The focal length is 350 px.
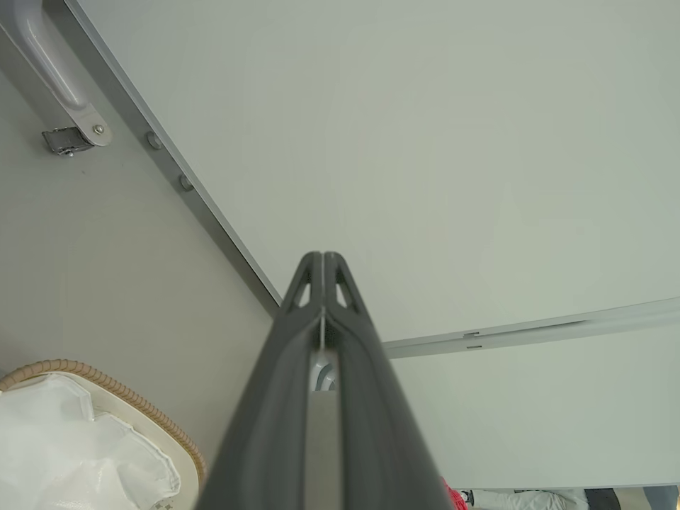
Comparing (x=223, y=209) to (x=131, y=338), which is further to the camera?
(x=223, y=209)

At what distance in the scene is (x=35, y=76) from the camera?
0.45m

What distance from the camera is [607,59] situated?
17.49 inches

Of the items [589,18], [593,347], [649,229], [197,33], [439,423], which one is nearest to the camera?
[589,18]

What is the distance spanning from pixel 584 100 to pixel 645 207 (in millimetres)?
232

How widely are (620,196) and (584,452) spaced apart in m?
1.02

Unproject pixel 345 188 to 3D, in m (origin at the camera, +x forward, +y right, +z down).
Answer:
(0.617, 0.010, -0.121)

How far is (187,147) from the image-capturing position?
1.941ft

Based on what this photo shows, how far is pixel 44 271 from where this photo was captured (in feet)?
1.39

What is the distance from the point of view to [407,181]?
0.60 metres

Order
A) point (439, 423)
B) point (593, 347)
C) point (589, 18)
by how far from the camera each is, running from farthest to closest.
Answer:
point (439, 423) → point (593, 347) → point (589, 18)

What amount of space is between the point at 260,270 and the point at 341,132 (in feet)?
1.22

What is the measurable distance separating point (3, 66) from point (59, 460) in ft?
1.69

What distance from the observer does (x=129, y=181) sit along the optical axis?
0.58 meters

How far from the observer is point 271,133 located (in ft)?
1.84

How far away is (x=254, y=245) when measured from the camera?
2.391 feet

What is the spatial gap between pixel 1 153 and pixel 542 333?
1.04 m

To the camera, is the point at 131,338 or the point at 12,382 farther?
the point at 131,338

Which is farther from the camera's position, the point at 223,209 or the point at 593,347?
the point at 593,347

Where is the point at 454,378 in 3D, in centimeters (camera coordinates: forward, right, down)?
(97.5, 31.2, 33.7)

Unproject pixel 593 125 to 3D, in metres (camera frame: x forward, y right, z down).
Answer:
(0.502, 0.363, -0.185)

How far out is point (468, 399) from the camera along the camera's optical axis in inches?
40.73

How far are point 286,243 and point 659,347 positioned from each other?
2.834 ft
